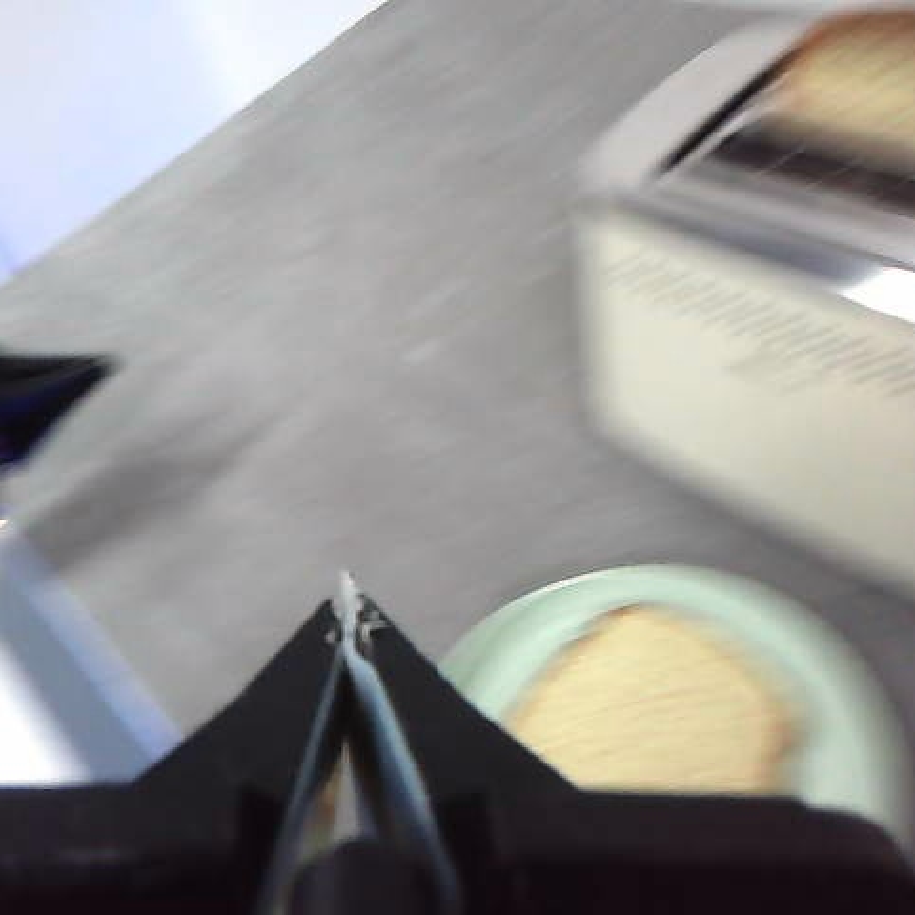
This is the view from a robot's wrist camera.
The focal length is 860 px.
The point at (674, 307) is 13.9 cm above the work surface.
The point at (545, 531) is 0.0 cm above the work surface.
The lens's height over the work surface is 42.3 cm.
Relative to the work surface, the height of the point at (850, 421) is 11.2 cm.
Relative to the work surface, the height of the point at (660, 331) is 12.0 cm.
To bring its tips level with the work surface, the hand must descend 30.9 cm.
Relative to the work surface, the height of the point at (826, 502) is 5.1 cm.
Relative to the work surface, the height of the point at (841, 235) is 18.1 cm.
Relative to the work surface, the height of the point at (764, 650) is 1.6 cm.
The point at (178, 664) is 0.0 cm above the work surface.
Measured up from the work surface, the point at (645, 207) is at 18.0 cm.
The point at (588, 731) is 2.2 cm above the work surface.
